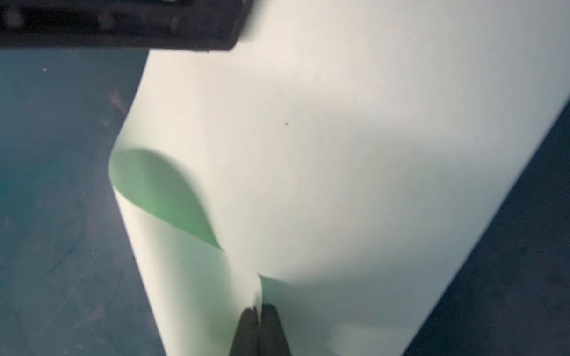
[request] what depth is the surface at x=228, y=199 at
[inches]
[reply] About 3.6 in
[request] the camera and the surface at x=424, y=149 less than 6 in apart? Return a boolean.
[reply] True
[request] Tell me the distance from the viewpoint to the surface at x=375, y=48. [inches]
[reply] About 2.8 in
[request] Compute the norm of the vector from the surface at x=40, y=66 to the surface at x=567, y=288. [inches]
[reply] About 6.4 in
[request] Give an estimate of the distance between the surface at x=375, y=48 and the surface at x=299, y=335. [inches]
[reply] About 3.1 in
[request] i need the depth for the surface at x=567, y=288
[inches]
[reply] About 3.2 in
